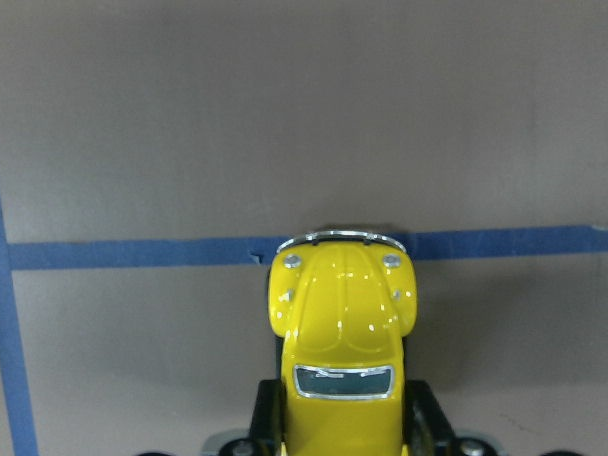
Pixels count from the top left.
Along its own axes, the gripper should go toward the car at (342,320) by 2mm to the left and 36mm up.
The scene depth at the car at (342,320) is 140mm.
